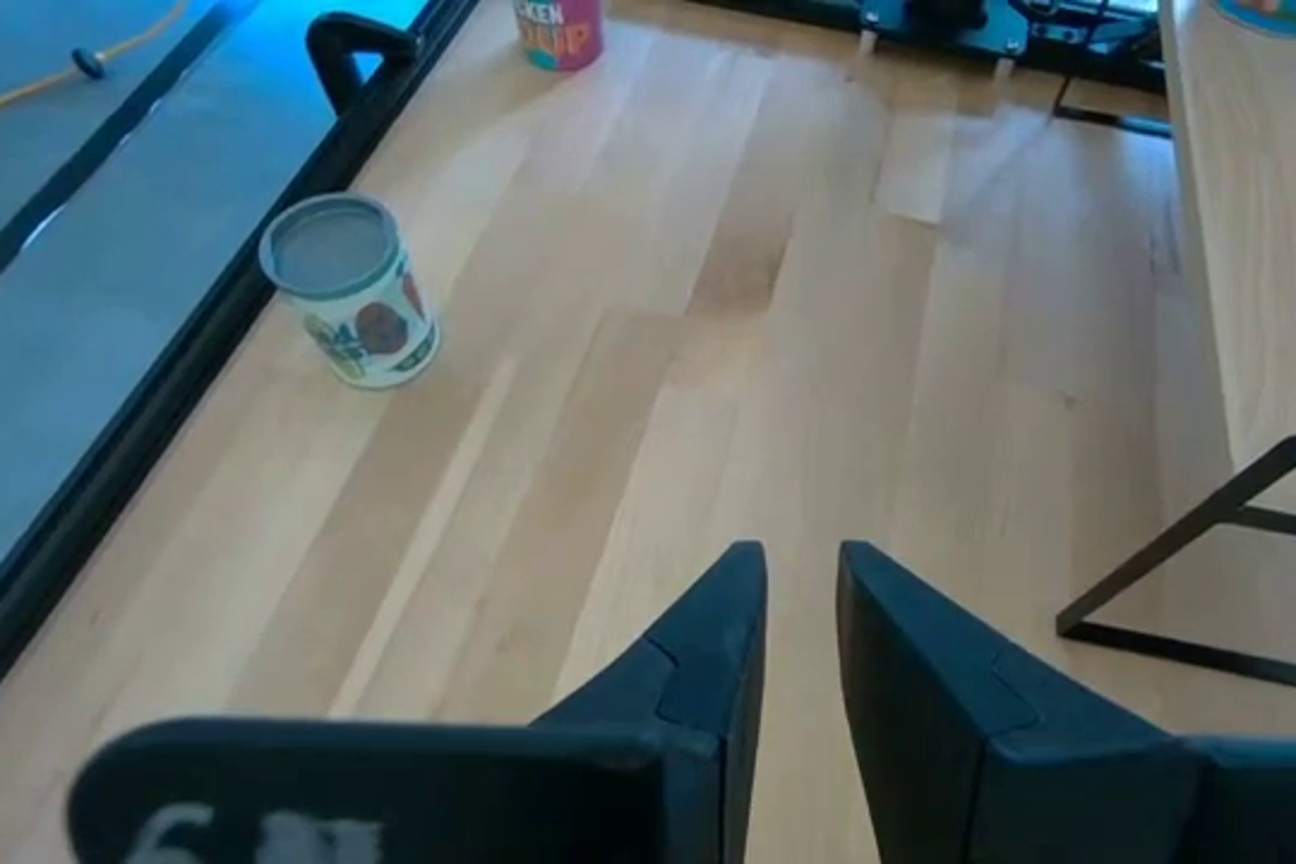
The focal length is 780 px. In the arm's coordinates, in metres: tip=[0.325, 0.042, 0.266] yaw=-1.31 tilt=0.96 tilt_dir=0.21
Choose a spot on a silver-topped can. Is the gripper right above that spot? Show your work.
Silver-topped can: at (332, 250)
Going straight down, the gripper lands at: (707, 845)
Offset right in the picture ≈ -0.194 m
Offset up in the picture ≈ 0.250 m
Picture right, in the arm's axes = (cos(yaw), sin(yaw)) = (cos(-1.31), sin(-1.31)) = (0.258, -0.966)
Picture up, in the arm's axes = (-sin(yaw), cos(yaw)) = (0.966, 0.258)
Move = offset right × picture right + offset up × picture up = -0.194 × (0.258, -0.966) + 0.250 × (0.966, 0.258) = (0.191, 0.252) m
Goal = tip + move = (0.325, 0.042) + (0.191, 0.252) = (0.516, 0.294) m
Distance to move = √(0.191² + 0.252²) = 0.316 m
Lined up (within 0.02 m)? 0.316 ≥ 0.02, so no
